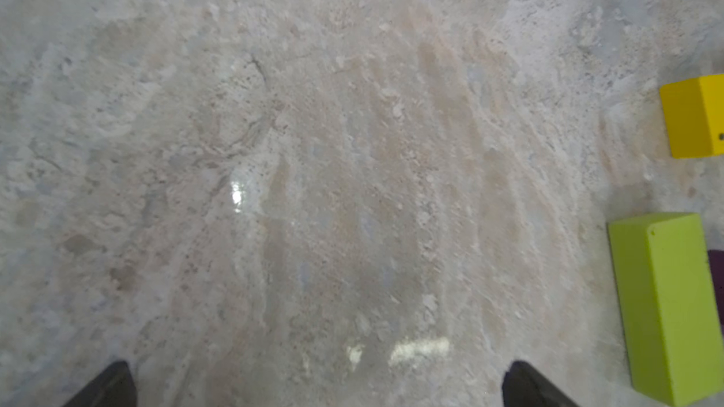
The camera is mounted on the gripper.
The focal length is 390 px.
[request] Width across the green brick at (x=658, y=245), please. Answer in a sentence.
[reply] The real width of the green brick at (x=658, y=245) is roughly 3.3 cm.
